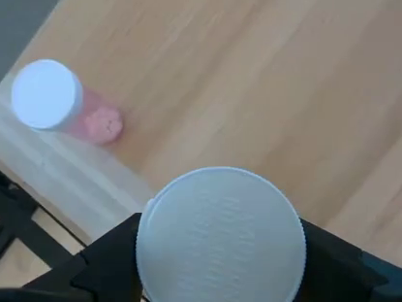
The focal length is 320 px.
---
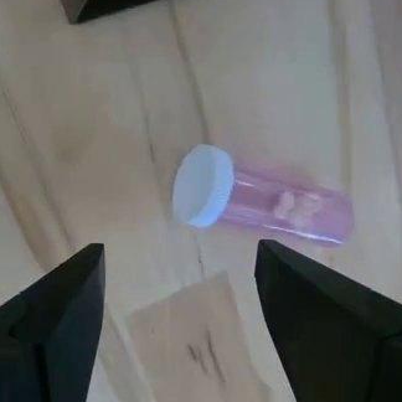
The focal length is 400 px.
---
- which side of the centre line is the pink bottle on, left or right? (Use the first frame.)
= left
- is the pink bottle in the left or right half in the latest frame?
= right
